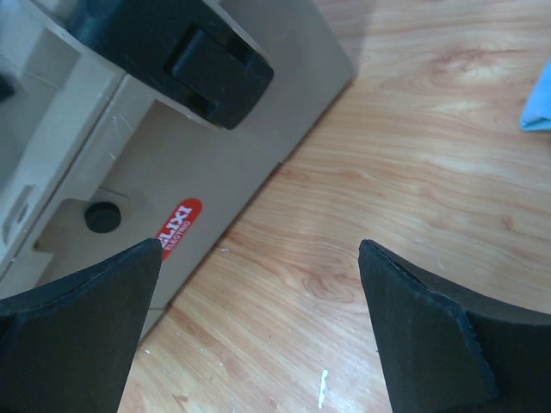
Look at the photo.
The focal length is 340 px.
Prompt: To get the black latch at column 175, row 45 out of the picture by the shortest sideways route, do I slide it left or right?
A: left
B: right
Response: A

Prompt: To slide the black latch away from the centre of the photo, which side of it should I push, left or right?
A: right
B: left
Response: A

